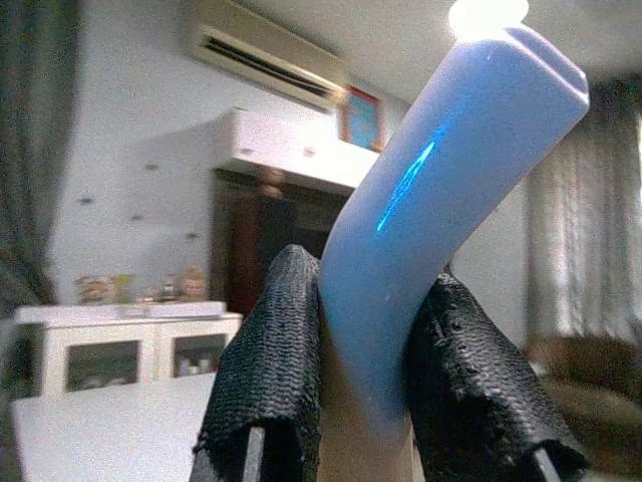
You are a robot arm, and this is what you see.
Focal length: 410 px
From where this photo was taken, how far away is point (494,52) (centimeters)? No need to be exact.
Looks like 7 centimeters.
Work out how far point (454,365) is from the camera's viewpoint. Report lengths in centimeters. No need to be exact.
Looks like 6 centimeters.
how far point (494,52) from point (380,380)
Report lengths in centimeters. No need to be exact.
Looks like 6 centimeters.
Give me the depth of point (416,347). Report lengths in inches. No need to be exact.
It's roughly 3 inches from the lens.
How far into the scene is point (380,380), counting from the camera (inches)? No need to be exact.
3 inches.
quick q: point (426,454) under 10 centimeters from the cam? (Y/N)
Y.
